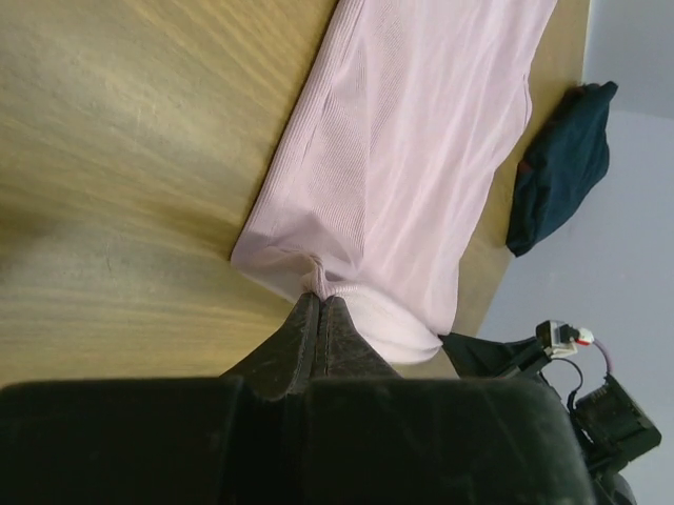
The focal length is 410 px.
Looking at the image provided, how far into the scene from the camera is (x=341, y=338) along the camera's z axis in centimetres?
9.8

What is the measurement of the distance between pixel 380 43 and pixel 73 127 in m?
0.165

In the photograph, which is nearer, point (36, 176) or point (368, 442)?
point (368, 442)

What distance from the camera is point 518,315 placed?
2.746 feet

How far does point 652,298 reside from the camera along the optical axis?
74.5 centimetres

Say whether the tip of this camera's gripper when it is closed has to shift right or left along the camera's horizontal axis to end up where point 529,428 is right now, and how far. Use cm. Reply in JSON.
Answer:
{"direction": "right", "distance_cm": 2.0}

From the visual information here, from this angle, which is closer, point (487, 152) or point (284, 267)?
point (284, 267)

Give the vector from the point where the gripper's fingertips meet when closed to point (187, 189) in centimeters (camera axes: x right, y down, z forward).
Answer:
(-5.5, -4.4, 1.6)

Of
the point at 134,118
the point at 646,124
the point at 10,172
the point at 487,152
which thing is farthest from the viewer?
the point at 646,124

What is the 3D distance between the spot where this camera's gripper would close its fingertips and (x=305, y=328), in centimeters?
4.4

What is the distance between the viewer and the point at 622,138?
81.5 centimetres

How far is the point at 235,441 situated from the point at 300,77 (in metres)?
0.185

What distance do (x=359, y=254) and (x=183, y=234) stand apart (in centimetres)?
13.1

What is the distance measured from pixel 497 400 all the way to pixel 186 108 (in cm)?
15.4

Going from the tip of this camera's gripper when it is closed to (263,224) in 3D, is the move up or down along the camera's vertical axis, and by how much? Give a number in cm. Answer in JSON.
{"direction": "up", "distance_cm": 3.3}

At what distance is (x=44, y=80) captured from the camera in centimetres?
11.5

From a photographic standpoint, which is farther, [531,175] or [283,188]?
[531,175]

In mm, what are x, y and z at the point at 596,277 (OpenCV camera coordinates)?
(496, 36, 789)

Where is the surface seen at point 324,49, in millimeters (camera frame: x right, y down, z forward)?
(-7, -99, 195)

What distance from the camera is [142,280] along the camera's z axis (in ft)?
0.538

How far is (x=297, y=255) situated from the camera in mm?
202

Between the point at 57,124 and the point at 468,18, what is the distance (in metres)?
0.280

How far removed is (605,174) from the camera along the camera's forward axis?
77.0 cm

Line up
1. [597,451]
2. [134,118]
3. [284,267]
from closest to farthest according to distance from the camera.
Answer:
[134,118] → [284,267] → [597,451]

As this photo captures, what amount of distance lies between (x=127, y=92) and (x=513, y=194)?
1.993 feet

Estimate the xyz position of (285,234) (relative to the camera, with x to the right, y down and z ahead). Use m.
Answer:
(-0.029, -0.013, 0.219)

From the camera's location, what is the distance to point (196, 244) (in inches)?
7.04
